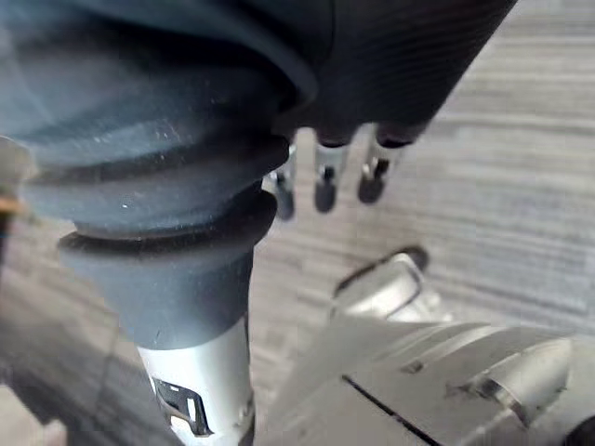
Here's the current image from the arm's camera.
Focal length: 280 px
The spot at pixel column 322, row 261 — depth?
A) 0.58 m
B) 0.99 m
A)
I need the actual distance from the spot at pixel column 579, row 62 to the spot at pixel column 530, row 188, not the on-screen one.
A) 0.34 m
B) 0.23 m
B)
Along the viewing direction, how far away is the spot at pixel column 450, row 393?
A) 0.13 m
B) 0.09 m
A)
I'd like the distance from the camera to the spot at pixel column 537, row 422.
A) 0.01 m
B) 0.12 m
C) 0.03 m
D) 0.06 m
B)
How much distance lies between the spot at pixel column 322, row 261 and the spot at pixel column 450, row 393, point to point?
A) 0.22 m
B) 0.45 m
B)
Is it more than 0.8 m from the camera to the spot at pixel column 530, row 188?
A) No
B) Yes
A)
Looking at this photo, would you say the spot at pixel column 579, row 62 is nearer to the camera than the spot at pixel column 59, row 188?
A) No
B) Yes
A)
